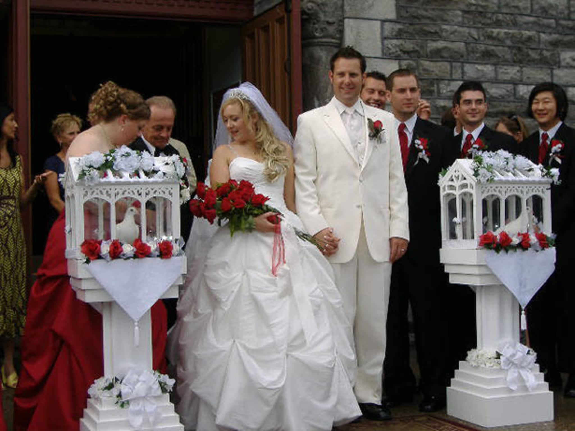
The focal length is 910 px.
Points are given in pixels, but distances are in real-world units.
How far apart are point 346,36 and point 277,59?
27.8 inches

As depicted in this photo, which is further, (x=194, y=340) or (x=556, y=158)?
(x=556, y=158)

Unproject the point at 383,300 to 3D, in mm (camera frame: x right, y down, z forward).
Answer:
(585, 515, 5551)

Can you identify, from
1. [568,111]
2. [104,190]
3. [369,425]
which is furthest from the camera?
[568,111]

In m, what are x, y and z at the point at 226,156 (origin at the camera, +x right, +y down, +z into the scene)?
(-0.36, -0.35, 5.41)

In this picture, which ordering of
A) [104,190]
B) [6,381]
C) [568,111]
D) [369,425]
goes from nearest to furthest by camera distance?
[104,190]
[369,425]
[6,381]
[568,111]

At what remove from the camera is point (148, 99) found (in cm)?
594

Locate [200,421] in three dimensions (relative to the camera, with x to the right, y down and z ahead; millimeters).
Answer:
(-472, 1119, 4957)

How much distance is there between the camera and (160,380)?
15.3 feet

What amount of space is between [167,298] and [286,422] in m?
1.63

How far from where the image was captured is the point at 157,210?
4707mm

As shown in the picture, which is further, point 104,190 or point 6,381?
point 6,381

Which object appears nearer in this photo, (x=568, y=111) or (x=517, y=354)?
(x=517, y=354)

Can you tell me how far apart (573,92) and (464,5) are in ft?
5.12

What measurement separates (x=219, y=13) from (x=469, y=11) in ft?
8.04

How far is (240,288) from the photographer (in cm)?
500

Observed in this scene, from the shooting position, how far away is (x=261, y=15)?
327 inches

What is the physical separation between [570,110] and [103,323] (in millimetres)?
6384

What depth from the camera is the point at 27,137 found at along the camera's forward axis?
6.89 meters

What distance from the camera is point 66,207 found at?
483 centimetres

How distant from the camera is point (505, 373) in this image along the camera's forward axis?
5.37 metres

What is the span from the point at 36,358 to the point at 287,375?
141cm

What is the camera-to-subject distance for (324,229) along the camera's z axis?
17.6 feet
